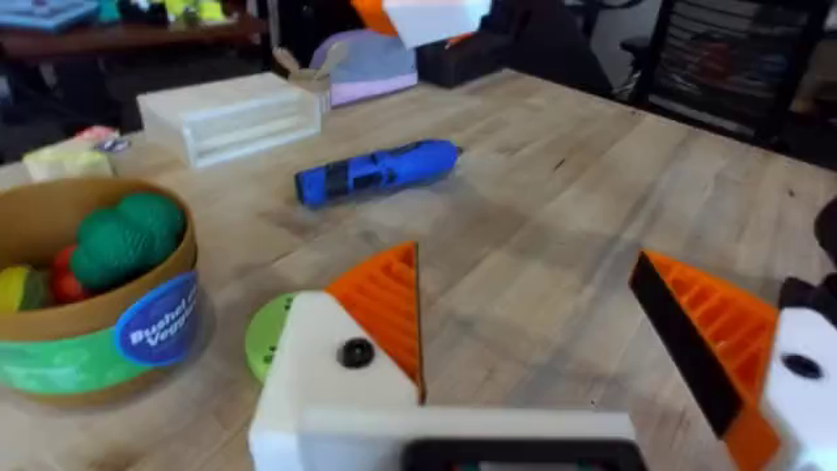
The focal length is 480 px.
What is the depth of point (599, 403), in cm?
35.2
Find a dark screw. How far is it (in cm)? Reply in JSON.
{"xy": [356, 353], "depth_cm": 11.6}
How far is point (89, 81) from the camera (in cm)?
129.9
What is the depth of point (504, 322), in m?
0.40
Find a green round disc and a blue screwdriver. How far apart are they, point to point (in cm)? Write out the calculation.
Green round disc: at (266, 326), depth ~ 34.2 cm
Blue screwdriver: at (396, 168), depth ~ 52.8 cm
Offset in the image plane ~ 16.6 cm
Depth offset = 52.8 - 34.2 = 18.6 cm
Total distance = sqrt(offset in the image plane**2 + depth offset**2) = sqrt(16.6**2 + 18.6**2) = 24.9 cm
